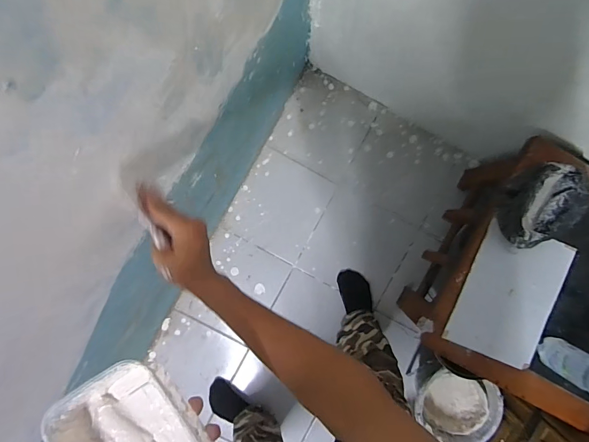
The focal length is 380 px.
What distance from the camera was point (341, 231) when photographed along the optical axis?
3.851 feet

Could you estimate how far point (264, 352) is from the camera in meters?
0.457

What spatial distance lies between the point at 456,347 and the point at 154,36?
2.535ft

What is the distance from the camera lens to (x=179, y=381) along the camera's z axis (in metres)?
1.210

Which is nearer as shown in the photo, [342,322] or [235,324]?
[235,324]

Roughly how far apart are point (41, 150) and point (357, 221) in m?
0.934

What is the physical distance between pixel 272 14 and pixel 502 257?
64.9 centimetres

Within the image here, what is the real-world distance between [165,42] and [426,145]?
88.2 cm

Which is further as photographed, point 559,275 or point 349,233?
point 349,233

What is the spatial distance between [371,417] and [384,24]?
2.310 feet

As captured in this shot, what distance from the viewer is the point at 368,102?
1114 mm

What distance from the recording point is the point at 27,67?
0.910 ft

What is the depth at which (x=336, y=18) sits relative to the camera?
82.4 cm

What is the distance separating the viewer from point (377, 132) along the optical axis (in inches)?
44.49

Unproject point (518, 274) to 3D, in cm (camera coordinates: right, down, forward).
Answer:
(47.8, 11.5, 78.2)

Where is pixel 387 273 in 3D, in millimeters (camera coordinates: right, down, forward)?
(289, 164, 1176)

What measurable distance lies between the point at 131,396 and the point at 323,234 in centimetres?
82.3

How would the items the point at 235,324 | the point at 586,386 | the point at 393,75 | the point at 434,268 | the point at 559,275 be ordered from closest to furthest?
the point at 235,324 < the point at 586,386 < the point at 559,275 < the point at 393,75 < the point at 434,268

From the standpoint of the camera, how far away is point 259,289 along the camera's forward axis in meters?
1.170

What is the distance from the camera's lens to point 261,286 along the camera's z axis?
1.172 meters

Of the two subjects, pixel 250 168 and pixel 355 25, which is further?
pixel 250 168

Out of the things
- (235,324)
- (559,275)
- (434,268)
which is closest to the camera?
(235,324)

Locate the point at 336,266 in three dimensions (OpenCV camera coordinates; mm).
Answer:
(130, 140, 1173)
